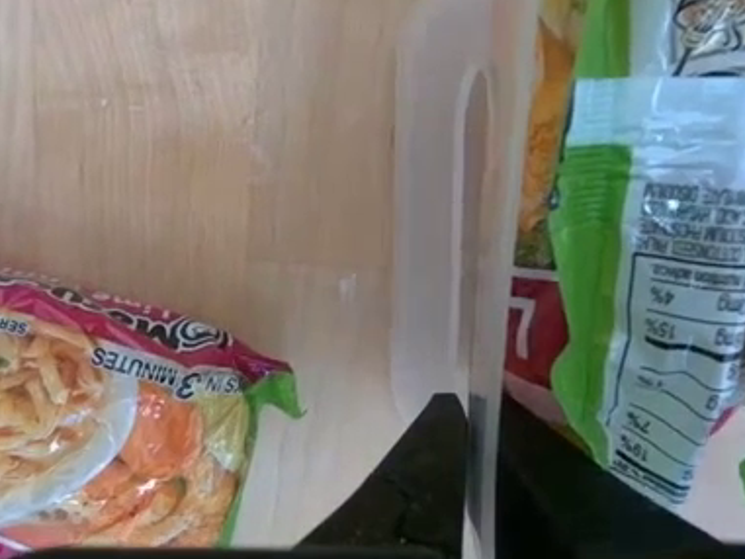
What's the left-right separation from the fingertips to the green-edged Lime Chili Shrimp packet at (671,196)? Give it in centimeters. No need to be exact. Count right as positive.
3
